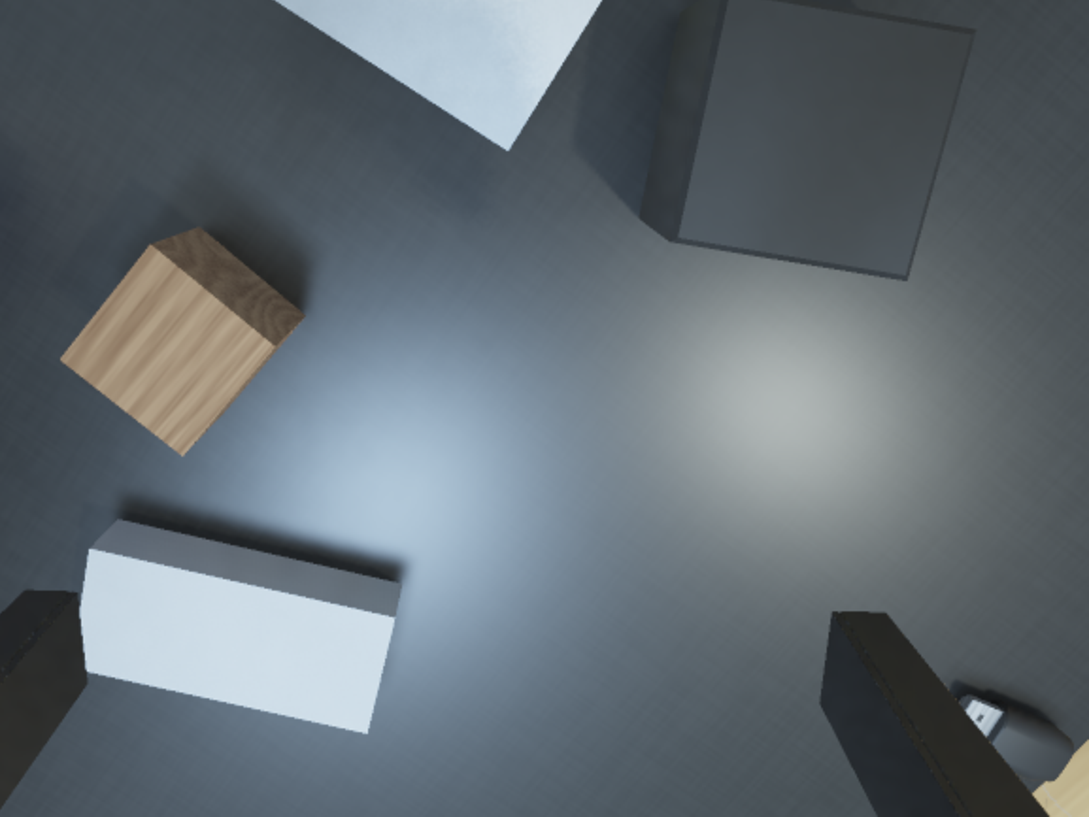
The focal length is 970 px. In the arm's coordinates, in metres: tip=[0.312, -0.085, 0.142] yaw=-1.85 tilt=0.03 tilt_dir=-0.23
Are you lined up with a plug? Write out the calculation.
Plug: pixel (1021, 738)
Spot straight below the gripper: (479, 372)
Offset right in the image: about 0.142 m
Offset up in the image: about -0.092 m
Image right, in the arm's axes = (cos(yaw), sin(yaw)) = (cos(-1.85), sin(-1.85)) = (-0.276, -0.961)
Image up, in the arm's axes = (-sin(yaw), cos(yaw)) = (0.961, -0.276)
Move = offset right * image right + offset up * image up = 0.142 * (-0.276, -0.961) + (-0.092) * (0.961, -0.276) = (-0.128, -0.111) m
New position = tip + move = (0.312, -0.085) + (-0.128, -0.111) = (0.184, -0.196) m
Distance to move = sqrt((-0.128)^2 + (-0.111)^2) = 0.169 m
Lined up (within 0.02 m)? 0.169 >= 0.02, so no
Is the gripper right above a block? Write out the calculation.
Block: pixel (433, 4)
Spot straight below the gripper: (479, 372)
Offset right in the image: about -0.009 m
Offset up in the image: about 0.083 m
Image right, in the arm's axes = (cos(yaw), sin(yaw)) = (cos(-1.85), sin(-1.85)) = (-0.276, -0.961)
Image up, in the arm's axes = (-sin(yaw), cos(yaw)) = (0.961, -0.276)
Move = offset right * image right + offset up * image up = -0.009 * (-0.276, -0.961) + 0.083 * (0.961, -0.276) = (0.082, -0.014) m
New position = tip + move = (0.312, -0.085) + (0.082, -0.014) = (0.394, -0.099) m
Distance to move = sqrt(0.082^2 + (-0.014)^2) = 0.083 m
Lined up (within 0.02 m)? 0.083 >= 0.02, so no
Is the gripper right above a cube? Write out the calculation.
Cube: pixel (182, 336)
Spot straight below the gripper: (479, 372)
Offset right in the image: about -0.062 m
Offset up in the image: about 0.016 m
Image right, in the arm's axes = (cos(yaw), sin(yaw)) = (cos(-1.85), sin(-1.85)) = (-0.276, -0.961)
Image up, in the arm's axes = (-sin(yaw), cos(yaw)) = (0.961, -0.276)
Move = offset right * image right + offset up * image up = -0.062 * (-0.276, -0.961) + 0.016 * (0.961, -0.276) = (0.032, 0.055) m
New position = tip + move = (0.312, -0.085) + (0.032, 0.055) = (0.344, -0.030) m
Distance to move = sqrt(0.032^2 + 0.055^2) = 0.064 m
Lined up (within 0.02 m)? 0.064 >= 0.02, so no
